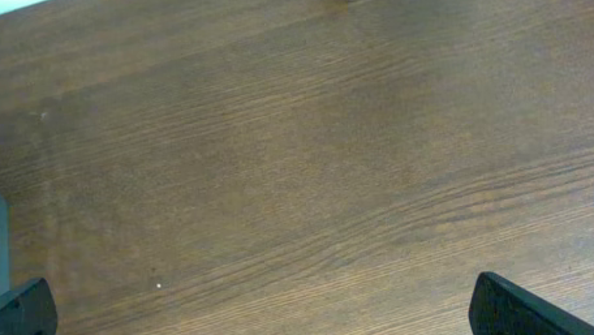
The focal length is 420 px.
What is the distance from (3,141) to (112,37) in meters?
0.173

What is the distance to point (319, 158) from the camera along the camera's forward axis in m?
0.434

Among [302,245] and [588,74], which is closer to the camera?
[302,245]

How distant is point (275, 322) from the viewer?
0.385 m

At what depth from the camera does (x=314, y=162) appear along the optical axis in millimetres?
433

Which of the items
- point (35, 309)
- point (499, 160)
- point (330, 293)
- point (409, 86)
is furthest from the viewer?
point (409, 86)

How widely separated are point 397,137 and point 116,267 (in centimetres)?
30.9

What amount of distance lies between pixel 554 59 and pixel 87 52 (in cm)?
52.5

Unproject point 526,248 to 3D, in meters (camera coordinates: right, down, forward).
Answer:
(0.208, 0.073, 0.401)

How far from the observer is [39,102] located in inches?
18.32

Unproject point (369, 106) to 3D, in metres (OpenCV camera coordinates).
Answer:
(0.076, -0.065, 0.451)

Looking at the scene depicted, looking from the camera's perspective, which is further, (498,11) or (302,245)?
(498,11)

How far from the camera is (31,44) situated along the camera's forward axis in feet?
1.612

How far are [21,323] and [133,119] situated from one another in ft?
1.328

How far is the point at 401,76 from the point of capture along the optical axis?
461 mm

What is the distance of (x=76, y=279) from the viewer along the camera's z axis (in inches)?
15.77

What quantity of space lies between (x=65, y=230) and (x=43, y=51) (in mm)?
230

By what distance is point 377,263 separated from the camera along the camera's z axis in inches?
15.73

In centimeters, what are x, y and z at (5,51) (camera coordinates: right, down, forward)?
(-36.1, -14.4, 49.0)

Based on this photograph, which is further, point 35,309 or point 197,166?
point 197,166

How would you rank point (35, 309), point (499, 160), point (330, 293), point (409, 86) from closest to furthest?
point (35, 309) < point (330, 293) < point (499, 160) < point (409, 86)

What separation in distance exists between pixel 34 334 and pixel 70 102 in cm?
44.4

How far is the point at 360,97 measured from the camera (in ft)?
1.491
